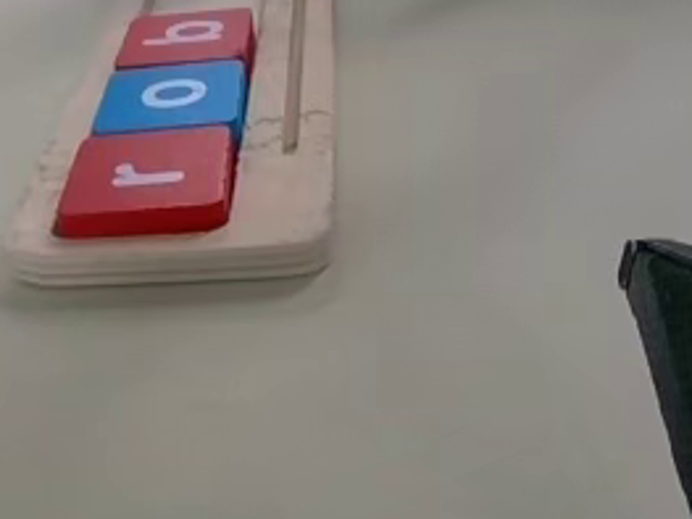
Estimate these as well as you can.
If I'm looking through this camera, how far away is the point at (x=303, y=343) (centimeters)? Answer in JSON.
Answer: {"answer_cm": 17}
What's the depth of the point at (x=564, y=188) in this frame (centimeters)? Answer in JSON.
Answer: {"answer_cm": 21}
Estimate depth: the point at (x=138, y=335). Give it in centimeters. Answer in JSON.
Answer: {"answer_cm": 18}
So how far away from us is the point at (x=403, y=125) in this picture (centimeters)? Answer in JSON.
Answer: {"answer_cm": 23}
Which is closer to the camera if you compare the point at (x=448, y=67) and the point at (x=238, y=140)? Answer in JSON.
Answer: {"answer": "point at (x=238, y=140)"}
